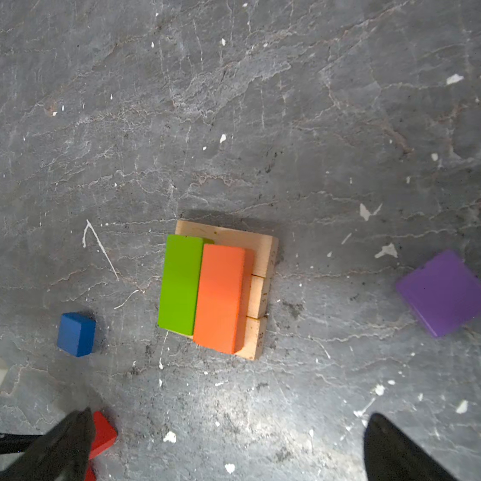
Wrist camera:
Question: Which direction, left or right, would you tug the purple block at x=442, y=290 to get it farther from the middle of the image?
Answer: Right.

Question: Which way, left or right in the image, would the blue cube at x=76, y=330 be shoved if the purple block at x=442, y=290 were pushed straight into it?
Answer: Left.

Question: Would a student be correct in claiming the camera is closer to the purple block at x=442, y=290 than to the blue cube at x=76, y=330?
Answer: Yes.

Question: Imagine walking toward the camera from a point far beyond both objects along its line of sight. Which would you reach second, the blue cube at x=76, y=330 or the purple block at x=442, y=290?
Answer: The purple block.

